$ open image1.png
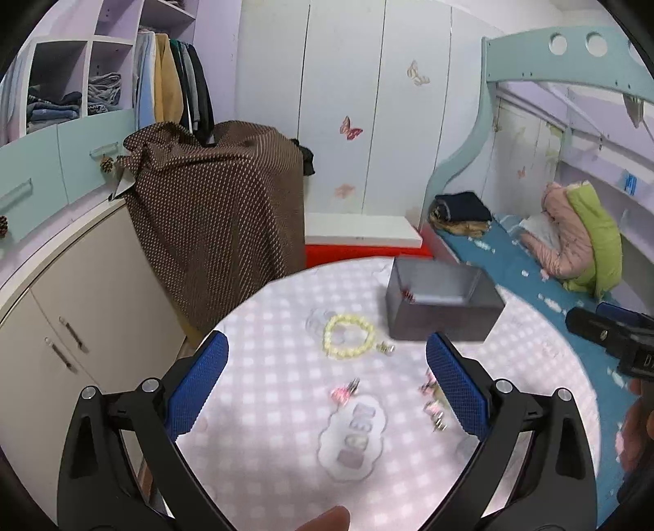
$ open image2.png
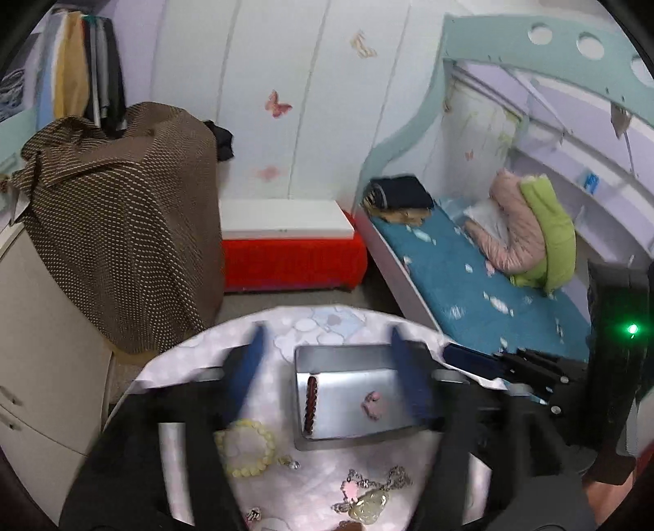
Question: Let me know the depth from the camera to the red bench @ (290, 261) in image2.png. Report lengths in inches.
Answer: 44.1

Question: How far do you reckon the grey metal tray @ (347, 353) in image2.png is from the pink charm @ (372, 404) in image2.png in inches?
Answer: 2.9

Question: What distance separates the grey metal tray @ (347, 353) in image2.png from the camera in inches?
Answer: 9.6

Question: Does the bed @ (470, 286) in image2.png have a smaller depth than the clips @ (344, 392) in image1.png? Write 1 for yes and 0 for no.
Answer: 0

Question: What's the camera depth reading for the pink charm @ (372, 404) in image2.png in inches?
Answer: 9.7

